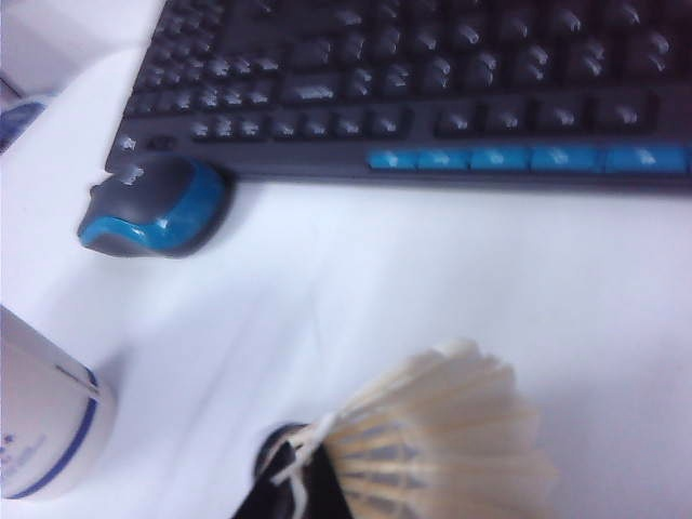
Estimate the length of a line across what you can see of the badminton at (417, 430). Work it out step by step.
Real span ~ 8.7 cm
Opposite edges: (276, 430), (534, 430)
Span in pixels = 534 - 276 = 258 px
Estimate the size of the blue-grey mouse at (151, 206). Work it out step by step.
Real span ~ 7.3 cm
Opposite edges: (89, 206), (228, 206)
Span in pixels = 228 - 89 = 139 px
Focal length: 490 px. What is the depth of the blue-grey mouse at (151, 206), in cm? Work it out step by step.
Depth = focal length * real span / span in pixels = 490 * 7.3 / 139 = 25.7 cm
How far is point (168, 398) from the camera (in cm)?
20.5
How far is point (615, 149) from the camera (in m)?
0.162
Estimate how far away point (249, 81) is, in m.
0.270
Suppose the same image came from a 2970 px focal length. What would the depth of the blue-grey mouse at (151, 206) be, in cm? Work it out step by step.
Depth = focal length * real span / span in pixels = 2970 * 7.3 / 139 = 156.0 cm
